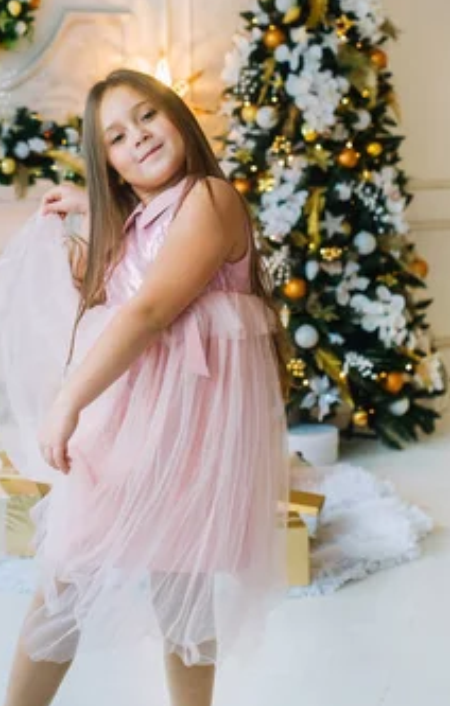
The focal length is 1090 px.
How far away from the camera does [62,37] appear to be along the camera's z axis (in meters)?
4.47

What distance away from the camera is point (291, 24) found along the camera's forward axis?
426 centimetres

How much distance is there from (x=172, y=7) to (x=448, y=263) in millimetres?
1916

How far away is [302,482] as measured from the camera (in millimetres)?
3614

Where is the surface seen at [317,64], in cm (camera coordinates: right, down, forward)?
(36, -111, 415)

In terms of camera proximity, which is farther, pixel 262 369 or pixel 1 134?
pixel 1 134

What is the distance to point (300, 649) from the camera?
257cm

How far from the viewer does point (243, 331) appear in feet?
5.59

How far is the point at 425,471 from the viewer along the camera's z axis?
404 cm

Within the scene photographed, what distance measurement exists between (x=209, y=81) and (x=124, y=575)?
351 centimetres

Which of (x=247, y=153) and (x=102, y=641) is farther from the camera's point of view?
(x=247, y=153)

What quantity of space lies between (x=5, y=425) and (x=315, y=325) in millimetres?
2378

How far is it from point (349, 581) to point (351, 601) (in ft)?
0.39

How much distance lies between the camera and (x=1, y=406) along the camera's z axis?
6.28ft

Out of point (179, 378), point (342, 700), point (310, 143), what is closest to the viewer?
point (179, 378)

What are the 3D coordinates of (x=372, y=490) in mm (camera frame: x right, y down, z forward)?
(474, 442, 3619)

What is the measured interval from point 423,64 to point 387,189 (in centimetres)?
134

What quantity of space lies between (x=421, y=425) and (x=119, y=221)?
282 cm

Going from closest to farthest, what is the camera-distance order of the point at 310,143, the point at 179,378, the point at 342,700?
the point at 179,378
the point at 342,700
the point at 310,143

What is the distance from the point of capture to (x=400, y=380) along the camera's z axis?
426cm

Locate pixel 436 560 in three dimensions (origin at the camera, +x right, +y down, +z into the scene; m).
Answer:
(0.58, 0.57, 3.11)

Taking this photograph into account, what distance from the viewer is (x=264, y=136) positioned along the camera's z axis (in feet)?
13.8

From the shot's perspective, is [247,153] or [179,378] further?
[247,153]
